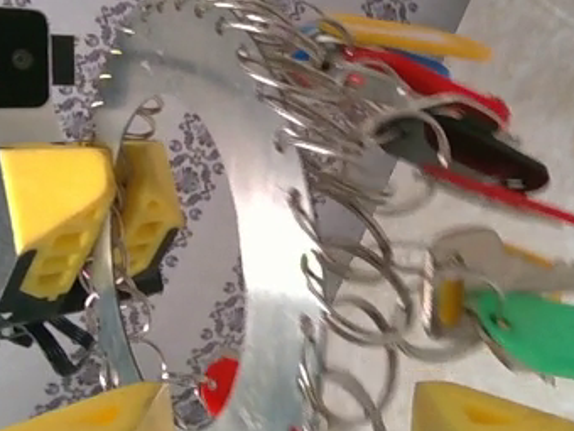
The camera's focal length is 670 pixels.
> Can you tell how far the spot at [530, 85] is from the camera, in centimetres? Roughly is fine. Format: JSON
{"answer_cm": 61}
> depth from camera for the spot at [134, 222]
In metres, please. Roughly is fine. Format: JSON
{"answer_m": 0.22}
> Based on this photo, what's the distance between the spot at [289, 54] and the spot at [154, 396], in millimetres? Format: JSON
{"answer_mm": 73}
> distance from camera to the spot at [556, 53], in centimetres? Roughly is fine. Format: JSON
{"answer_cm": 60}
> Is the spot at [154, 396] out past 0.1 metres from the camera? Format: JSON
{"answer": false}
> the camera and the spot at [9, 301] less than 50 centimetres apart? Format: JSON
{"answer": true}
